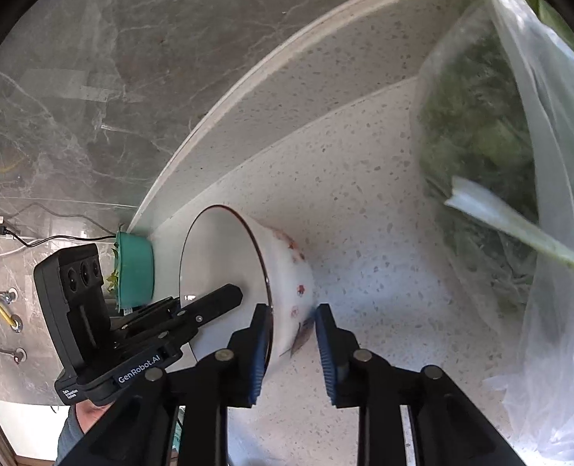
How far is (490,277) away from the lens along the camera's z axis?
58 millimetres

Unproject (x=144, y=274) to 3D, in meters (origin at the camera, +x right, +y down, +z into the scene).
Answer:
(-0.305, 0.084, 0.444)

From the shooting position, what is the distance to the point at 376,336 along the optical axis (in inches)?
4.82

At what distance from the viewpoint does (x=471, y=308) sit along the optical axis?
0.09 meters

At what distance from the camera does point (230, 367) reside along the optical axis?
6.7 cm

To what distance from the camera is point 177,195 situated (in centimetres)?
30.4

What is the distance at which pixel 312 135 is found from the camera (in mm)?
172

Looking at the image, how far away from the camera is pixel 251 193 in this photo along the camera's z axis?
0.22 meters

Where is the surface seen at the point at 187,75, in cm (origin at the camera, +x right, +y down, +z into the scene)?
(-6.7, -10.8, 12.9)

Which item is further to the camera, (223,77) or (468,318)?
(223,77)

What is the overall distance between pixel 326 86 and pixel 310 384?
206 millimetres

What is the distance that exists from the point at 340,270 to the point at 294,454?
17.7 cm

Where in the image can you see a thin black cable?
(50, 238)

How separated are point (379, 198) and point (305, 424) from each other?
0.580 feet

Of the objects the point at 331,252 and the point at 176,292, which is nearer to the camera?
the point at 331,252

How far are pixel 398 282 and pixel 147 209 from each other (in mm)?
370

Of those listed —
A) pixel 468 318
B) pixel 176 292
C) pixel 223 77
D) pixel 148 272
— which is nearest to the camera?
pixel 468 318

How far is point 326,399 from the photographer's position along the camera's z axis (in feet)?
0.46
